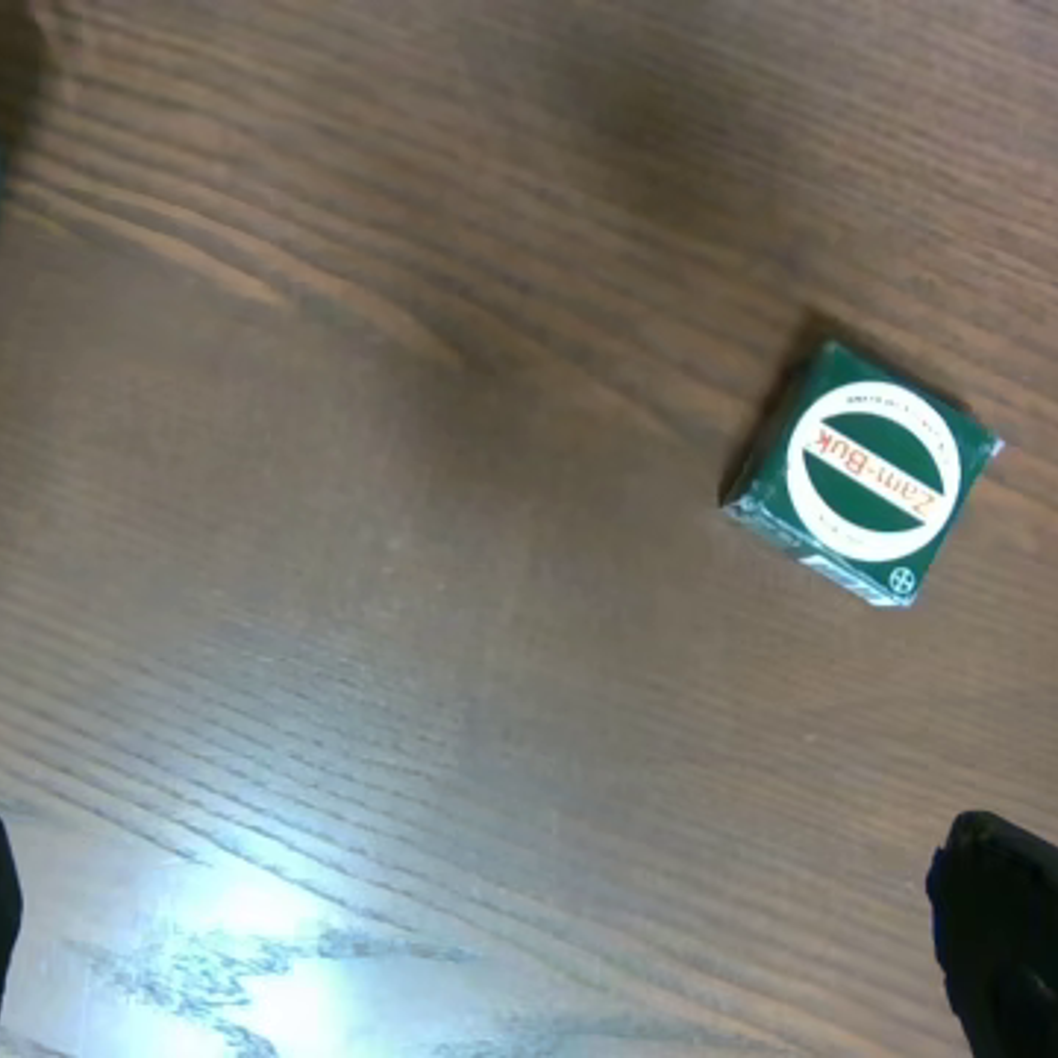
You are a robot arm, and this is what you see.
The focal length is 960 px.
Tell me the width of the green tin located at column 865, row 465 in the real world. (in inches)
about 2.5 in
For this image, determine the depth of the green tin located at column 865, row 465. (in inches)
about 11.7 in
